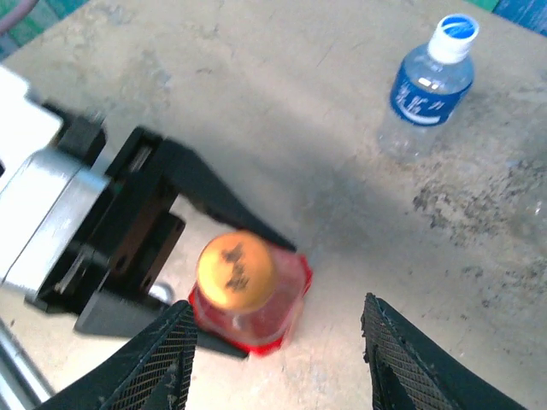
**Question:** Which way, left or right, should the cap at (449, 46) be pushed, as seen from the camera, to bring it to the middle of the picture?
**Answer:** left

**Question:** To slide the bottle at (433, 79) away from the centre of the photo, which side of it should I push, right or left?
**Answer:** left

**Question:** If an object at the centre and the cap at (449, 46) were listed from right to left, would the cap at (449, 46) be listed after or before the centre object?
**Answer:** before

